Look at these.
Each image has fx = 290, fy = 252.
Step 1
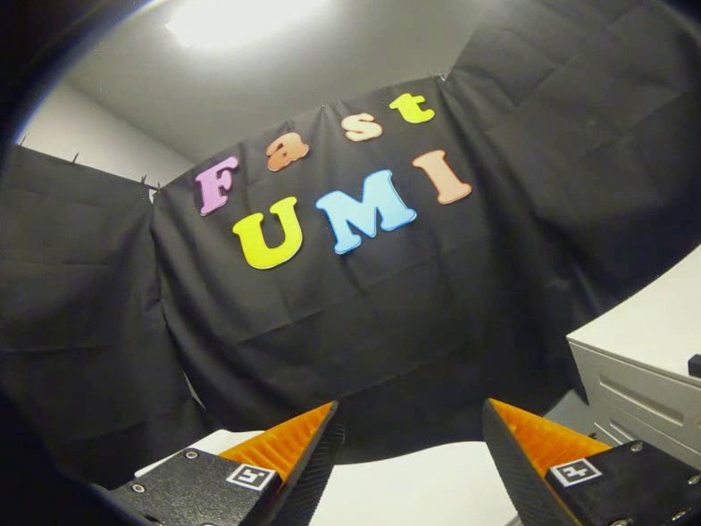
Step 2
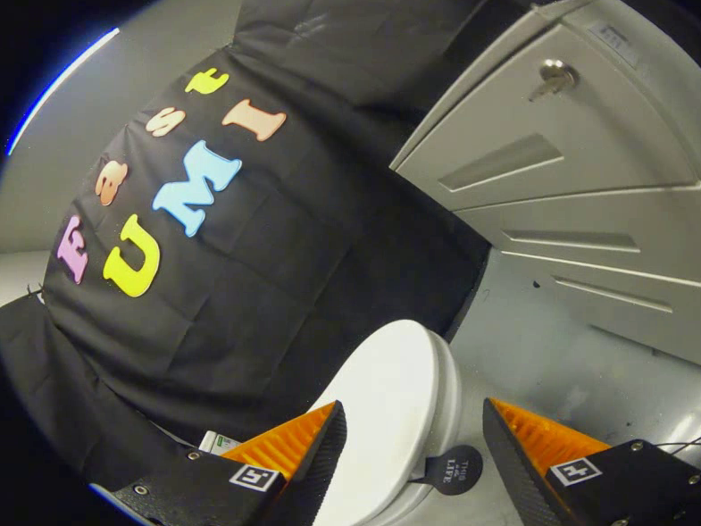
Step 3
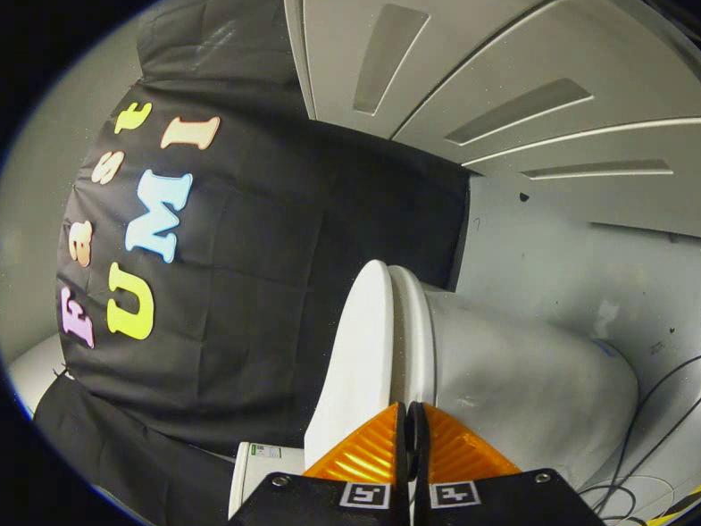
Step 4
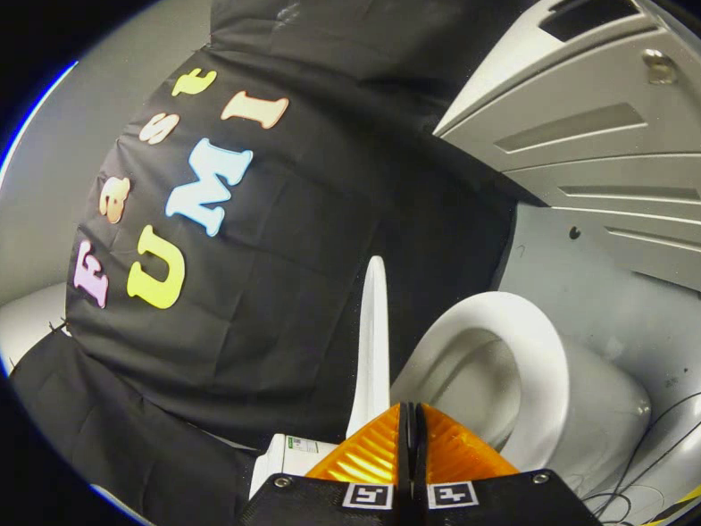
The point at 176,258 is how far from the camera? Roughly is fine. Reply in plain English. That's 100 centimetres.
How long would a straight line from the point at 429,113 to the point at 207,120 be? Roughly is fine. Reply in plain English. The distance is about 92 centimetres.
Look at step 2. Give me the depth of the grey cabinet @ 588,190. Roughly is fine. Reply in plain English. Estimated at 16 centimetres.
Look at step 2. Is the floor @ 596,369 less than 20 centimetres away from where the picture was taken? No.
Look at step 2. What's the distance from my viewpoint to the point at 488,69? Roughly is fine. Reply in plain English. The camera is 12 centimetres from the point at 488,69.
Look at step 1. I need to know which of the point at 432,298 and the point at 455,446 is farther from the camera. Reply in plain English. I think the point at 432,298.
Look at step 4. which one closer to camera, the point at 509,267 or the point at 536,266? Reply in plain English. It looks like the point at 536,266 is nearer.
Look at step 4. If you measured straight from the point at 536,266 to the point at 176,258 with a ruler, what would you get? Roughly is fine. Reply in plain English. 135 centimetres
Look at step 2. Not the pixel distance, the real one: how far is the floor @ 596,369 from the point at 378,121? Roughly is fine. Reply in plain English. Somewhere around 119 centimetres.
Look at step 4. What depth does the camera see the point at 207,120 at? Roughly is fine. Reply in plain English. Estimated at 101 centimetres.
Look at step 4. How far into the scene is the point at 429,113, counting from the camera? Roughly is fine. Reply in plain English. It's roughly 96 centimetres from the lens.
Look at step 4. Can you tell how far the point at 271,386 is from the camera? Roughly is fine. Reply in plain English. Roughly 102 centimetres from the viewpoint.
